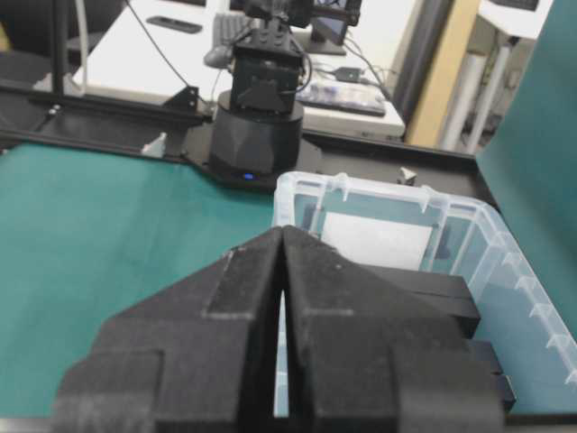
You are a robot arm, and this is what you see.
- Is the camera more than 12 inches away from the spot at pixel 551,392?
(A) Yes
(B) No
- (A) Yes
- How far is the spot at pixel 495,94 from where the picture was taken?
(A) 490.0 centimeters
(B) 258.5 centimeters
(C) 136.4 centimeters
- (B) 258.5 centimeters
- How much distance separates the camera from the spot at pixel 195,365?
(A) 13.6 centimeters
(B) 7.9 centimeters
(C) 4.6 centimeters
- (B) 7.9 centimeters
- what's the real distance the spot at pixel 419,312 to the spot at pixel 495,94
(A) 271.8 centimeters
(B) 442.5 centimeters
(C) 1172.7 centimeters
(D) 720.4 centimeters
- (A) 271.8 centimeters
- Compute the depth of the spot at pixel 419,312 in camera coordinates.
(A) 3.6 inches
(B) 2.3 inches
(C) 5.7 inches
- (A) 3.6 inches
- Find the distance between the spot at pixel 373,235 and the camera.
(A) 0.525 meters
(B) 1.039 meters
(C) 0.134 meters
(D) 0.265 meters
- (A) 0.525 meters
